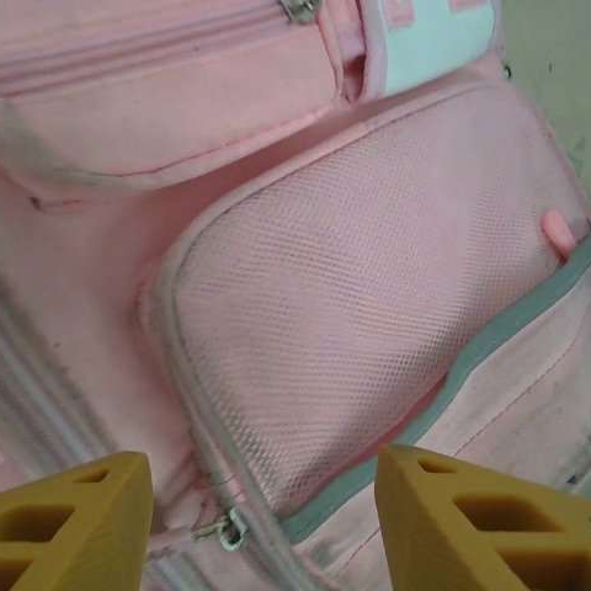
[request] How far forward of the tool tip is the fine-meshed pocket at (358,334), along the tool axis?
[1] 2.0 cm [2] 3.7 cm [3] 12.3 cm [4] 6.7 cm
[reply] 4
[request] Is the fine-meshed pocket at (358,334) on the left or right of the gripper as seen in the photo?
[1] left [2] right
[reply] 2
